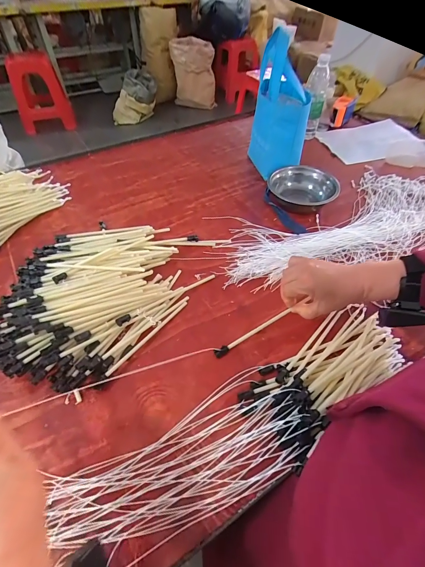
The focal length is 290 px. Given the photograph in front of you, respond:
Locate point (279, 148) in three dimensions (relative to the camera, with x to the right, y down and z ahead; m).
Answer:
(0.173, -0.350, 0.760)

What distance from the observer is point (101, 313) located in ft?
1.518

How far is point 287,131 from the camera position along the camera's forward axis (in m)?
0.705

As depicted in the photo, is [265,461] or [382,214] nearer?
[265,461]

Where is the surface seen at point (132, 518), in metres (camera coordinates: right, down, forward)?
(-0.090, 0.264, 0.329)

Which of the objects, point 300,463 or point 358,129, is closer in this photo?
point 300,463

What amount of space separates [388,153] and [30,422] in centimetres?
106.2

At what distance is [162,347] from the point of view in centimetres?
46.9

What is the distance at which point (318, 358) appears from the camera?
0.451m

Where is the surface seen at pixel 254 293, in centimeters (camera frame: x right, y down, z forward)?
(7.7, 1.8, 53.5)

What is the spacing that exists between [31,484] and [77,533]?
0.144 metres

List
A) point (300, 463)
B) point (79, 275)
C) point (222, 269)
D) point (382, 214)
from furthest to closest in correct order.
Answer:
point (382, 214) → point (222, 269) → point (79, 275) → point (300, 463)

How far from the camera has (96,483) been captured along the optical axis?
34.9 cm

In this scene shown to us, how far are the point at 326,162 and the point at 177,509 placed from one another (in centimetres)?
85.2

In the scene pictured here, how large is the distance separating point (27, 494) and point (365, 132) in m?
1.165

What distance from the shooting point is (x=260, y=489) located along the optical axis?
34.6cm

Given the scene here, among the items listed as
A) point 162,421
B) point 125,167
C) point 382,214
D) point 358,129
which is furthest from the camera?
point 358,129

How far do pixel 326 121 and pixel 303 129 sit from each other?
39.1 centimetres

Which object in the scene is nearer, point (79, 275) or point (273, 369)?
point (273, 369)

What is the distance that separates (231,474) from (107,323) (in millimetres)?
274

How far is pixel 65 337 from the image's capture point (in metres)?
0.429

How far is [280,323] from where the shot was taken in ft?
1.622

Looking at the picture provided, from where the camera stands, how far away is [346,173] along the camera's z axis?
819 millimetres
